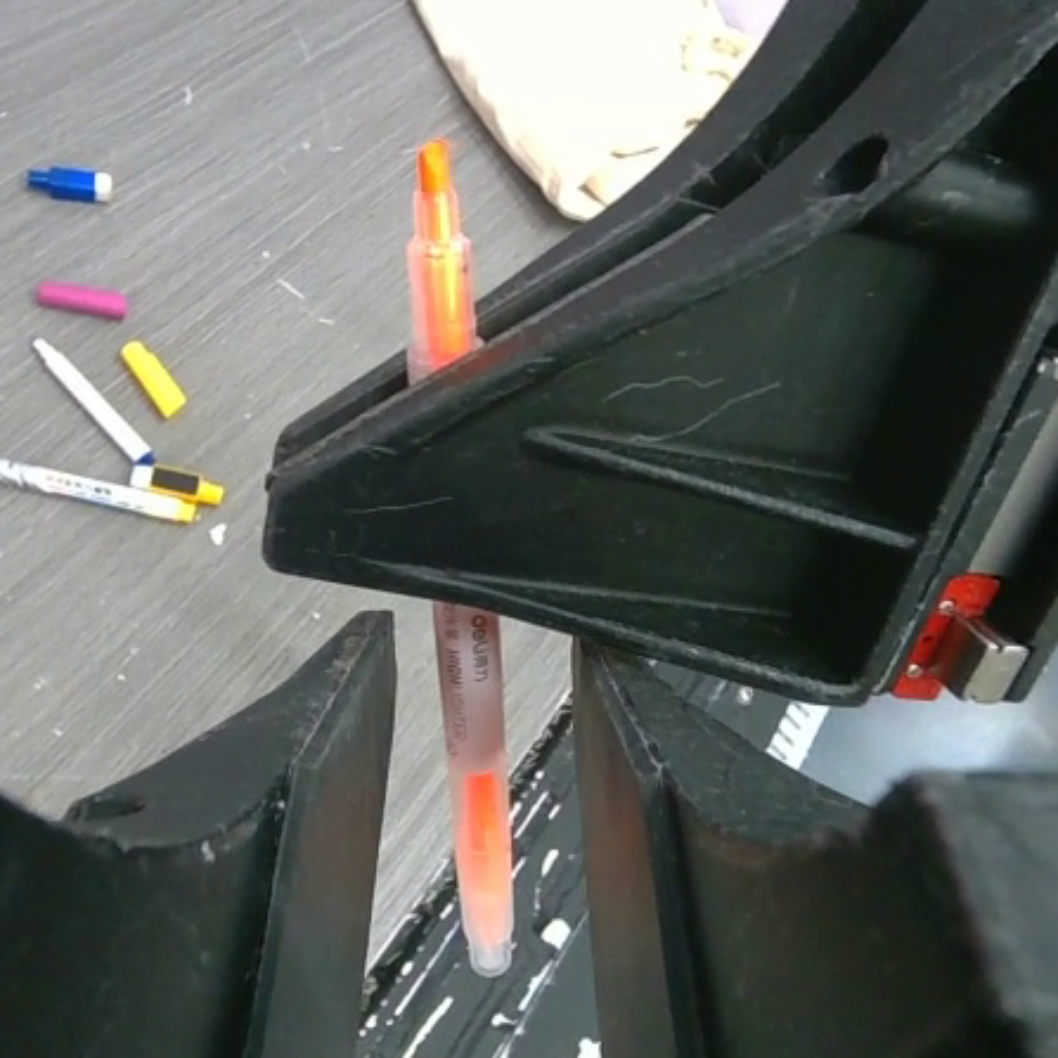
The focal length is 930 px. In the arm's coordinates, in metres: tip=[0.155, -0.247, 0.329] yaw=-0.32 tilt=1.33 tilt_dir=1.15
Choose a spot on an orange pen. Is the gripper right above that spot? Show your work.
Orange pen: at (469, 642)
Where the gripper would land: (479, 632)
Offset right in the image ≈ -0.005 m
Offset up in the image ≈ -0.005 m
Image right, in the arm's axes = (cos(yaw), sin(yaw)) = (cos(-0.32), sin(-0.32)) = (0.949, -0.315)
Image up, in the arm's axes = (-sin(yaw), cos(yaw)) = (0.315, 0.949)
Move = offset right × image right + offset up × image up = -0.005 × (0.949, -0.315) + (-0.005) × (0.315, 0.949) = (-0.006, -0.003) m
Goal = tip + move = (0.155, -0.247) + (-0.006, -0.003) = (0.149, -0.250) m
Length of the move = √((-0.006)² + (-0.003)²) = 0.007 m
Lined up (within 0.02 m)? 0.007 < 0.02, so yes
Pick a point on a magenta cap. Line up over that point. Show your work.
Magenta cap: at (62, 297)
Where the gripper would land: (479, 632)
Offset right in the image ≈ -0.112 m
Offset up in the image ≈ 0.249 m
Image right, in the arm's axes = (cos(yaw), sin(yaw)) = (cos(-0.32), sin(-0.32)) = (0.949, -0.315)
Image up, in the arm's axes = (-sin(yaw), cos(yaw)) = (0.315, 0.949)
Move = offset right × image right + offset up × image up = -0.112 × (0.949, -0.315) + 0.249 × (0.315, 0.949) = (-0.028, 0.272) m
Goal = tip + move = (0.155, -0.247) + (-0.028, 0.272) = (0.127, 0.025) m
Length of the move = √((-0.028)² + 0.272²) = 0.273 m
Lined up to begin with (within 0.02 m)? 0.273 ≥ 0.02, so no
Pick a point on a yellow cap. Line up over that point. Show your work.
Yellow cap: at (157, 382)
Where the gripper would land: (479, 632)
Offset right in the image ≈ -0.061 m
Offset up in the image ≈ 0.213 m
Image right, in the arm's axes = (cos(yaw), sin(yaw)) = (cos(-0.32), sin(-0.32)) = (0.949, -0.315)
Image up, in the arm's axes = (-sin(yaw), cos(yaw)) = (0.315, 0.949)
Move = offset right × image right + offset up × image up = -0.061 × (0.949, -0.315) + 0.213 × (0.315, 0.949) = (0.009, 0.221) m
Goal = tip + move = (0.155, -0.247) + (0.009, 0.221) = (0.164, -0.026) m
Length of the move = √(0.009² + 0.221²) = 0.221 m
Lined up to begin with (within 0.02 m)? 0.221 ≥ 0.02, so no
